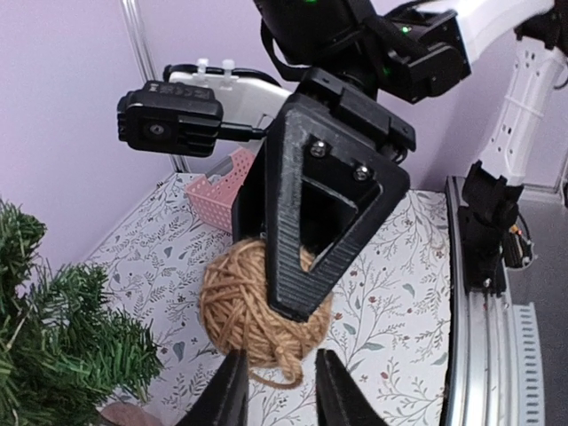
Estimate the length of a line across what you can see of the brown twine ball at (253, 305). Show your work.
Physical size ≈ 4.9 cm
Edge pixels: (206, 269), (310, 350)
Size in the image = √((310 - 206)² + (350 - 269)²) = 132 px
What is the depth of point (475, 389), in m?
0.27
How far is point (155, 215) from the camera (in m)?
0.67
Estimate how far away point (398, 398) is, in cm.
28.7
